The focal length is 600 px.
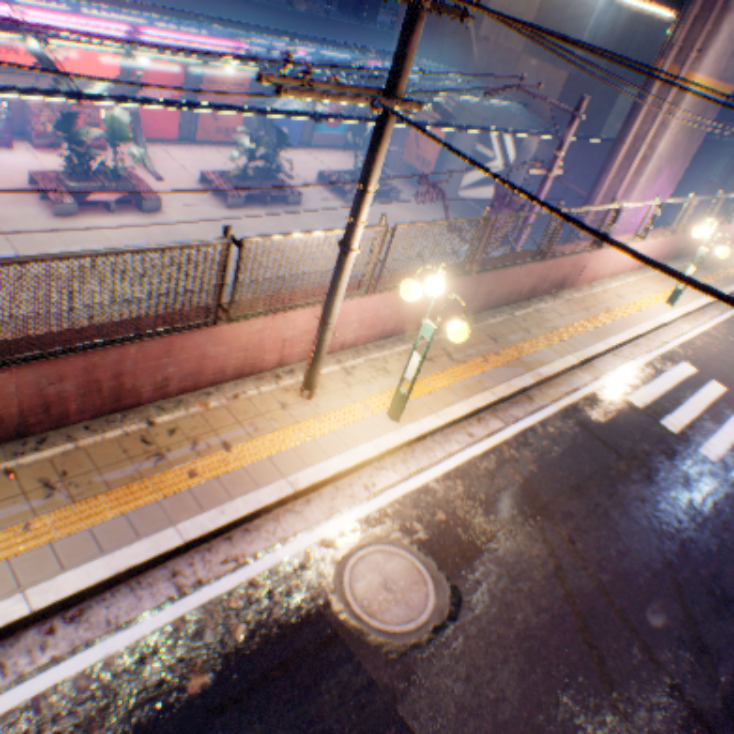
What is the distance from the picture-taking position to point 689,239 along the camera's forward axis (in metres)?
18.6

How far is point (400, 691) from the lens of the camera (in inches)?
230

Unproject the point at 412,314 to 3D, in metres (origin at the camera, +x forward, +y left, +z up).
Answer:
(10.31, -0.81, 0.93)

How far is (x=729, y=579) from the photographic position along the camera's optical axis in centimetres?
822

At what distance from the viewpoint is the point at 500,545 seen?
7.61 meters

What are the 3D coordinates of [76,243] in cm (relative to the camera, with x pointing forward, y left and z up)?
(2121, 992, 432)

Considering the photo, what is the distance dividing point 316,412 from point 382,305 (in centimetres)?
221

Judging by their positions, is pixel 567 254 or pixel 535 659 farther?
pixel 567 254

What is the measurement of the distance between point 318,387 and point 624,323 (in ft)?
27.7

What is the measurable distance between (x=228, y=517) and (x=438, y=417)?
11.7ft

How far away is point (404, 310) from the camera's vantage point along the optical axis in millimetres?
10087

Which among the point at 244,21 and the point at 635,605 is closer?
the point at 635,605

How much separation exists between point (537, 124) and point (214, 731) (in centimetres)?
2906

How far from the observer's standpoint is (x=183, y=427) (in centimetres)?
750

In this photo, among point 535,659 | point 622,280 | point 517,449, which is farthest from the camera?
point 622,280

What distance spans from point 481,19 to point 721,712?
108 ft

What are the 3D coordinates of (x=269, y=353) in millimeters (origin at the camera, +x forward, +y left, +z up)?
(8490, 1332, 205)

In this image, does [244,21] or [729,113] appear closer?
[244,21]

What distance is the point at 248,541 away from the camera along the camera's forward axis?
22.0ft

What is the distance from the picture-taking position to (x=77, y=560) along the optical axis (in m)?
5.85

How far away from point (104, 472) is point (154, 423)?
0.91m

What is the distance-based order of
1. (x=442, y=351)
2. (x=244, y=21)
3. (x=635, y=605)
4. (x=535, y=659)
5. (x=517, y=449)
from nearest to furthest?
(x=535, y=659) → (x=635, y=605) → (x=517, y=449) → (x=442, y=351) → (x=244, y=21)

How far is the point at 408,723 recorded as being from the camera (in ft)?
18.5
